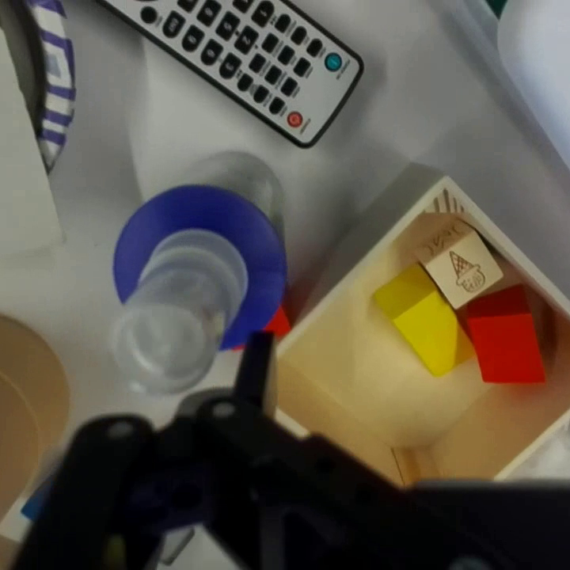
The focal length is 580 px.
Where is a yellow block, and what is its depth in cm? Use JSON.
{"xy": [431, 328], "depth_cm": 30.0}
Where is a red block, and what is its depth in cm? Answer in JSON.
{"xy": [510, 340], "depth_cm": 29.5}
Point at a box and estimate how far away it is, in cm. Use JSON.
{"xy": [397, 396], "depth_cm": 33.5}
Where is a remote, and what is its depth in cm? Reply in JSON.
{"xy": [254, 62], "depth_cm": 25.3}
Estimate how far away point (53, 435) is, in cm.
29.4
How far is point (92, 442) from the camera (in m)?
0.104
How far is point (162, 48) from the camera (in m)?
0.252
